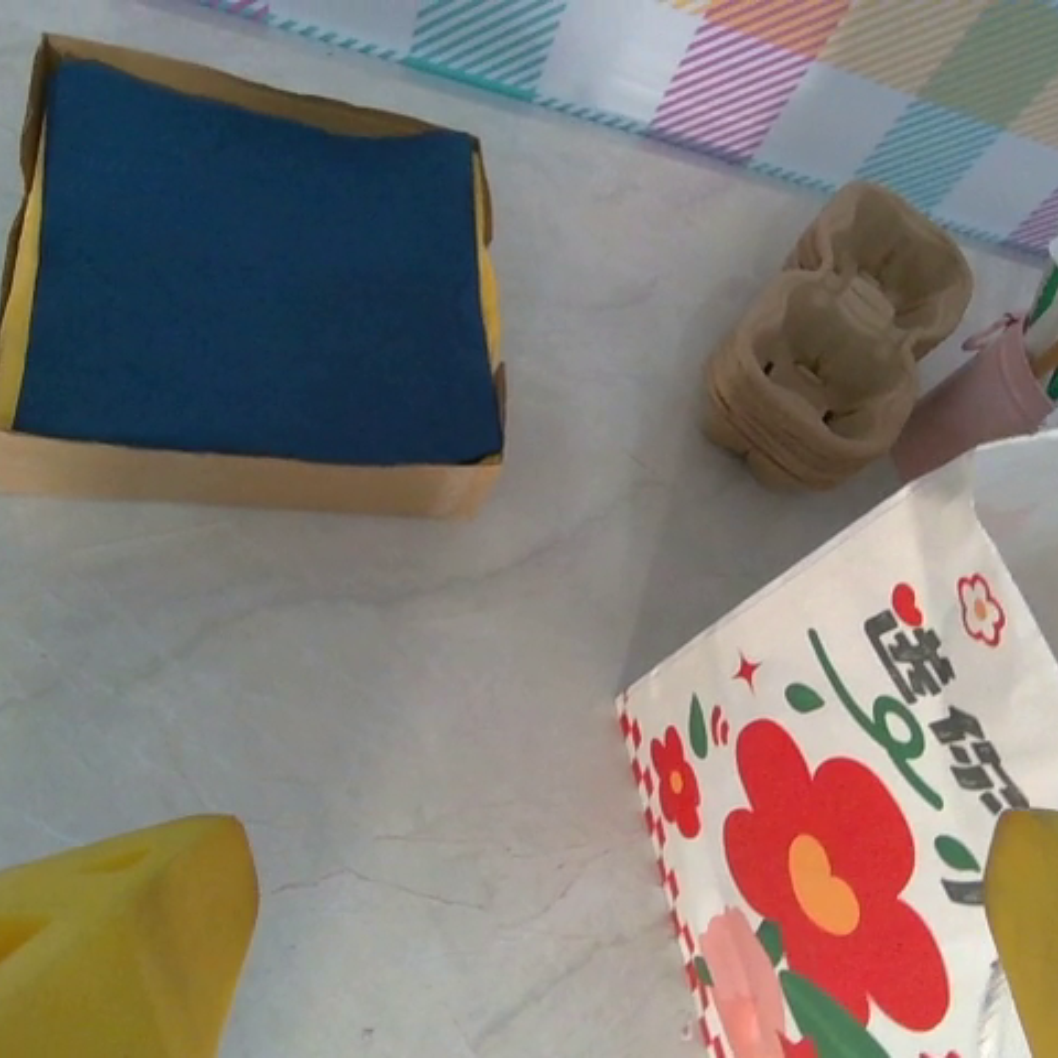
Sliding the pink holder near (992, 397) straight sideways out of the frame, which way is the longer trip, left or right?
left
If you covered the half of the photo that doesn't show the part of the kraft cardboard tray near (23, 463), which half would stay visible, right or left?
left
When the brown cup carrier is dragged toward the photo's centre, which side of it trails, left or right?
right
